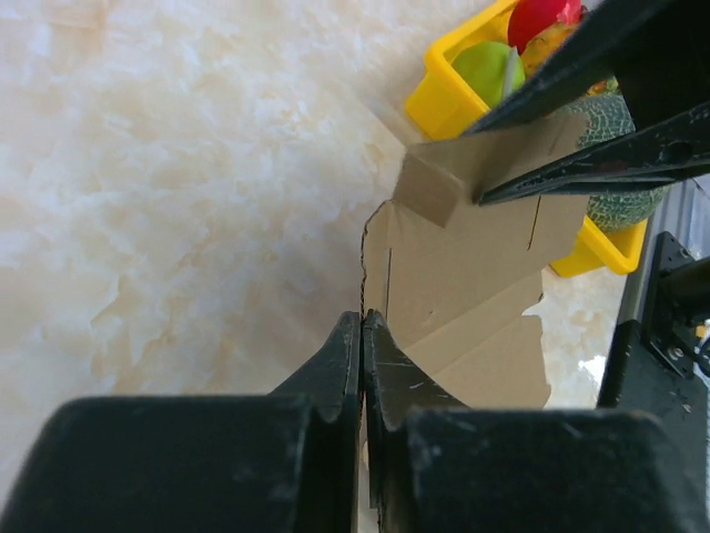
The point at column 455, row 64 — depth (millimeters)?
390
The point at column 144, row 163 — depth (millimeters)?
246
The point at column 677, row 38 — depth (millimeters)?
158
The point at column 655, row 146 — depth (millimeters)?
147
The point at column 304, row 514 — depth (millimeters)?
40
